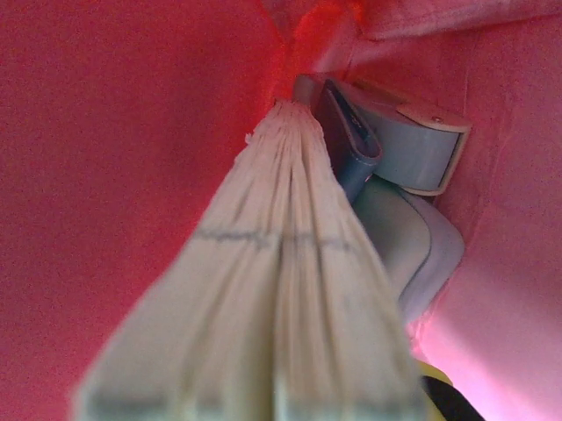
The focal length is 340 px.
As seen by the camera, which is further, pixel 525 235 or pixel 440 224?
pixel 440 224

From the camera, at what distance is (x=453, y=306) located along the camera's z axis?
0.623 feet

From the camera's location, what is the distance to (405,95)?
0.724 feet

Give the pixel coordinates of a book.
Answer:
(281, 290)

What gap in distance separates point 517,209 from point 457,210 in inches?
1.19

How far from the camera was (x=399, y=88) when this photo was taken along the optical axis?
0.762ft

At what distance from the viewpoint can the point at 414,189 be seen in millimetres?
187

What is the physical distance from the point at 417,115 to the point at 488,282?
94 mm

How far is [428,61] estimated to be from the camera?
0.21 metres

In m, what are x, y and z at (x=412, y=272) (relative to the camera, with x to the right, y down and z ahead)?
(0.067, 0.032, 0.176)

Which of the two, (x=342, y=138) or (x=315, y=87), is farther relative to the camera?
(x=315, y=87)

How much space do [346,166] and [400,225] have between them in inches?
1.66

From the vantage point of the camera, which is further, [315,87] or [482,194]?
[315,87]

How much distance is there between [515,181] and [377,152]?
6.5cm

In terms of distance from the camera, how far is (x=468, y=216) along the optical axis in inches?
7.11

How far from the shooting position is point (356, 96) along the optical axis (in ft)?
0.71

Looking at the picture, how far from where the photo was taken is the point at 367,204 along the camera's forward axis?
7.68 inches

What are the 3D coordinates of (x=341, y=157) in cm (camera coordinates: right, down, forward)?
(3.2, -2.9, 18.5)
